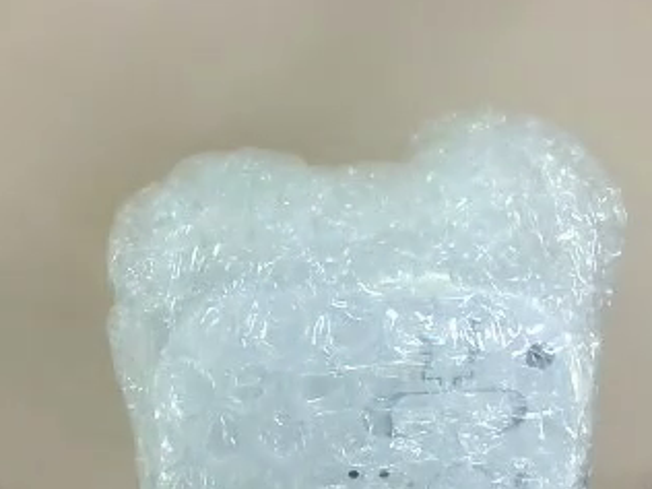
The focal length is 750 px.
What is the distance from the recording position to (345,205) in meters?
0.110

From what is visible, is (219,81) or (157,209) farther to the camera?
(219,81)

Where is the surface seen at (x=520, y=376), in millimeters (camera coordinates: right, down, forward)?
(28, 18, 103)

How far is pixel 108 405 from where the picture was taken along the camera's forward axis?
389 millimetres

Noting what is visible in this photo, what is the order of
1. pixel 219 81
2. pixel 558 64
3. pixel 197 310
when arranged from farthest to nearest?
pixel 558 64, pixel 219 81, pixel 197 310

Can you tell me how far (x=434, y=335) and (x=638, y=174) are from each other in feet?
1.292

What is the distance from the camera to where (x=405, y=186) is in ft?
0.372

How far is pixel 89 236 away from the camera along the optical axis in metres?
0.373

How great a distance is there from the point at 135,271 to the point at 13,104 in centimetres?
28.9

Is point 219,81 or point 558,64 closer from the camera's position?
point 219,81

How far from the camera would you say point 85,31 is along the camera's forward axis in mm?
355

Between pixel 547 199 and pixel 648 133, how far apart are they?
37.7 centimetres

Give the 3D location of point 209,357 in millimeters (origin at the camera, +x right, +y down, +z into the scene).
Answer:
(-16, 15, 100)

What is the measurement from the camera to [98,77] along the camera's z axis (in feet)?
1.183

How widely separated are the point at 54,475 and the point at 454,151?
0.351 m

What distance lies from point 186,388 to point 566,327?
0.055 metres

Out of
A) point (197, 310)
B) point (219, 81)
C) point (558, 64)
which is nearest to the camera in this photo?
point (197, 310)

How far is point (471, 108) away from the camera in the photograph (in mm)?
411

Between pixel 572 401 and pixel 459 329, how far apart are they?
22mm

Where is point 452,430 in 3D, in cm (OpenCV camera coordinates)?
(1.8, 2.6, 10.4)

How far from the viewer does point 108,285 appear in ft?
1.243

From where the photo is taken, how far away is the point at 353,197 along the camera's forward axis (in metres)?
0.112

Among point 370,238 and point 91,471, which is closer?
point 370,238
